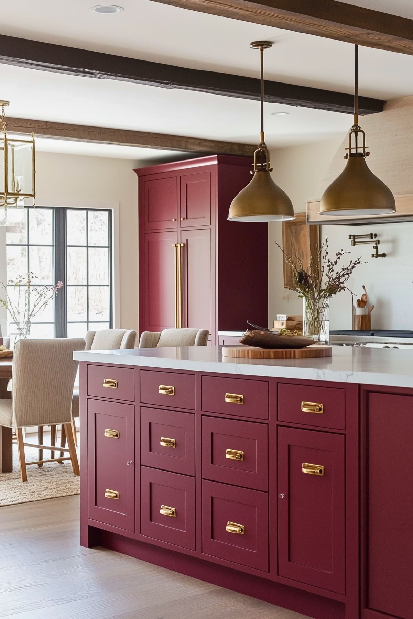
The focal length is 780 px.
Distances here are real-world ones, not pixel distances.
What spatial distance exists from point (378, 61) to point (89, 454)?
2.76 m

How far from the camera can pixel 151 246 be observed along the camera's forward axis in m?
7.57

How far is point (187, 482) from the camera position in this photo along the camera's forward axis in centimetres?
316

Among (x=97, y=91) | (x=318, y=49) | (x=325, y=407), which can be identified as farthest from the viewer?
(x=97, y=91)

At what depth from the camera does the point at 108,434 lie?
11.6 ft

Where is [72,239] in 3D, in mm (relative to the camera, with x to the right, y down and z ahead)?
(-1287, -675, 7441)

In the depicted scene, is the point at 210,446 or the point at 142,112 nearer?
the point at 210,446

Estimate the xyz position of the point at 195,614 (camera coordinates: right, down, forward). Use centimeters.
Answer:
(-4, 109, 277)

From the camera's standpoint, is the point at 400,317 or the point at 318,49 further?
the point at 400,317

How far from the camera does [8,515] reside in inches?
167

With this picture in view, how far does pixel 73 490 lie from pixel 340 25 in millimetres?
3044

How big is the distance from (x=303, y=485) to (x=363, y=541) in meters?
0.29

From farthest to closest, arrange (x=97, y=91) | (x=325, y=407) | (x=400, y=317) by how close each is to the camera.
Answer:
(x=400, y=317), (x=97, y=91), (x=325, y=407)

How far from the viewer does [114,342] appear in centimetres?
552

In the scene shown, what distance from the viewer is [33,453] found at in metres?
6.06

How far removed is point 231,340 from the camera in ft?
21.9

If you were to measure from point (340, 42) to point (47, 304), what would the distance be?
408 centimetres

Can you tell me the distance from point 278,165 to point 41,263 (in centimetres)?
238

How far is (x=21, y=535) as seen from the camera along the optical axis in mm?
3826

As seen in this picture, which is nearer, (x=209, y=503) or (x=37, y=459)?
(x=209, y=503)

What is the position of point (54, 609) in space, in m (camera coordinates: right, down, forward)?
(-0.55, 1.09, 2.84)

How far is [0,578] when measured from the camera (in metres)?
3.19

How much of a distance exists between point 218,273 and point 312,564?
4334 millimetres
